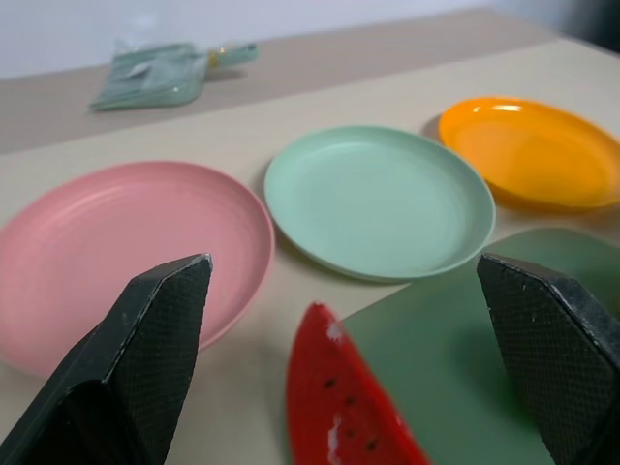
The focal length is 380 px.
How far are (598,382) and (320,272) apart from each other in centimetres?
21.6

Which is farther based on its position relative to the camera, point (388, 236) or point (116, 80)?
point (116, 80)

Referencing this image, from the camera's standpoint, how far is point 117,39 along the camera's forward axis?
21.23 inches

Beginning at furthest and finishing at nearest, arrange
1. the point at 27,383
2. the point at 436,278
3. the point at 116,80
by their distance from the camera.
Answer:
1. the point at 116,80
2. the point at 436,278
3. the point at 27,383

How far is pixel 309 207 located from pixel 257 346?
130mm

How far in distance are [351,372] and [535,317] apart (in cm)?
8.2

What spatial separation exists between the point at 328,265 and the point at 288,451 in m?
0.120

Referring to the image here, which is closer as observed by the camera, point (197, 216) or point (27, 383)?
point (27, 383)

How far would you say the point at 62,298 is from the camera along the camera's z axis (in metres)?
0.248

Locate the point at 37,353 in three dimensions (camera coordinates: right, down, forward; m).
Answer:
(-0.157, 0.069, 0.217)

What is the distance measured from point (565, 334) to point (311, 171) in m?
0.305

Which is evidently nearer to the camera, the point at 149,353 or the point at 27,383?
the point at 149,353

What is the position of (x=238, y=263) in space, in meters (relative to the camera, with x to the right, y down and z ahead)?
(-0.051, 0.021, 0.274)

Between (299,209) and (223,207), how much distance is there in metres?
0.062

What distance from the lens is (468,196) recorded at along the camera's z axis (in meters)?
0.341

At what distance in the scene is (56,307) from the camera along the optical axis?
242 millimetres

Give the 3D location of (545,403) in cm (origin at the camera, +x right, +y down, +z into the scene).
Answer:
(4.5, 3.3, 7.2)

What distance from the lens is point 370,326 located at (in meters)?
0.241

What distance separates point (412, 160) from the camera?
0.377 meters

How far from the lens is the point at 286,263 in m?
0.277

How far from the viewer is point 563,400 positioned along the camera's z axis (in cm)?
6.7

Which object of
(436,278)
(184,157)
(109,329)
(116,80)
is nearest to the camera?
(109,329)

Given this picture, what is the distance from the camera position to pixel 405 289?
263mm
